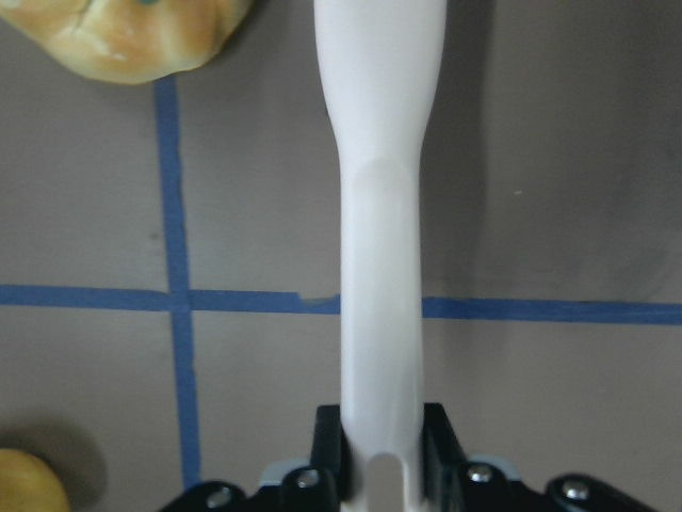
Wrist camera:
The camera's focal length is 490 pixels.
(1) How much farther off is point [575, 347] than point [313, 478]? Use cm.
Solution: 10.9
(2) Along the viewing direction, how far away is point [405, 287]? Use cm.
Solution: 14.4
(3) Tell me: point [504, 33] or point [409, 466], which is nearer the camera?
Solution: point [409, 466]
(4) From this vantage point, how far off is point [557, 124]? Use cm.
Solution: 20.0
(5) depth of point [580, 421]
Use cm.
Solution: 22.9
